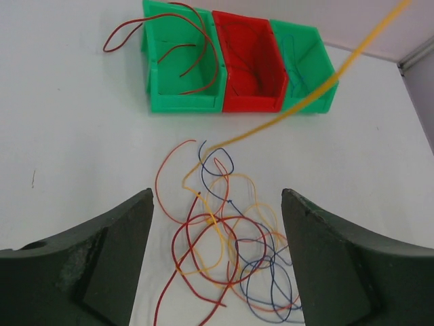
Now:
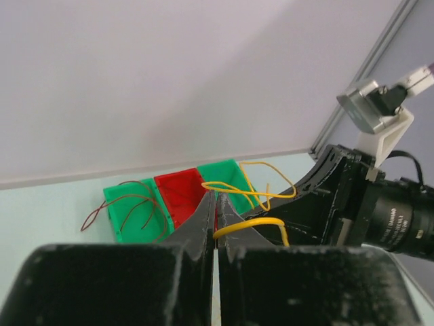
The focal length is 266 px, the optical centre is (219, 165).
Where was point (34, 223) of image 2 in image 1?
[43, 21]
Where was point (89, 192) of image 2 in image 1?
[121, 10]
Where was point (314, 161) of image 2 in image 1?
[401, 78]
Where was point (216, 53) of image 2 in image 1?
out of view
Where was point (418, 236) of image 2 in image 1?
moved
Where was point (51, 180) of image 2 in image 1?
out of view
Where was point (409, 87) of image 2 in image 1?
moved
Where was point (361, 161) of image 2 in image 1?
moved
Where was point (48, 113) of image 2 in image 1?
out of view
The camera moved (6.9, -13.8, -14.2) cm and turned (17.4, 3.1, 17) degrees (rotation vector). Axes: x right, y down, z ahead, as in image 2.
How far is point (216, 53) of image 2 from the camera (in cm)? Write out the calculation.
In image 1: out of view, so can't triangulate
Depth ~ 62.0 cm
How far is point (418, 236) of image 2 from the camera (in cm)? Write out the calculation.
In image 1: it moved, so can't triangulate
Depth ~ 21.3 cm
